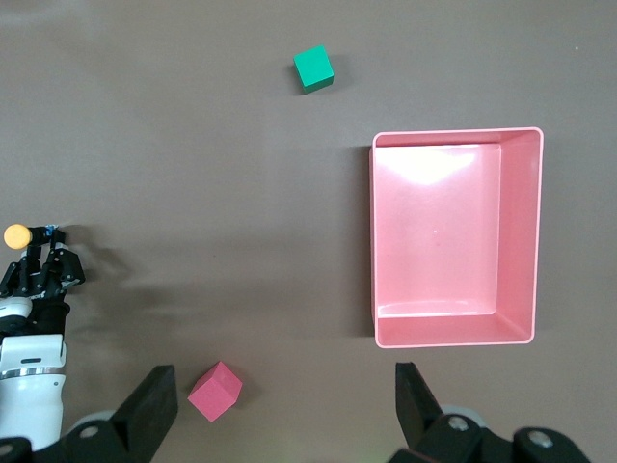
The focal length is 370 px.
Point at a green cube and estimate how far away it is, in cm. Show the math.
Location: (313, 68)
Endpoints: (307, 50), (321, 87)
Span in the image = sqrt((321 - 307)^2 + (87 - 50)^2) = 40 px
Real span: about 5.7 cm
Distance = focal length * real span / span in the image = 370 * 5.7 / 40 = 52.7 cm
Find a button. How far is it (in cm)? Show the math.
Location: (16, 234)
Endpoints: (17, 224), (17, 249)
Span in the image = 249 - 224 = 25 px
Real span: about 3.9 cm
Distance = focal length * real span / span in the image = 370 * 3.9 / 25 = 57.7 cm
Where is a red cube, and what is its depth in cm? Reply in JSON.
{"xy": [214, 391], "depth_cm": 62.1}
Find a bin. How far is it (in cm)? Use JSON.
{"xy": [453, 333], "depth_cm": 60.1}
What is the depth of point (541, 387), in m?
0.677
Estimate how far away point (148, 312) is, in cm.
67.7
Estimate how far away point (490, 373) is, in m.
0.676
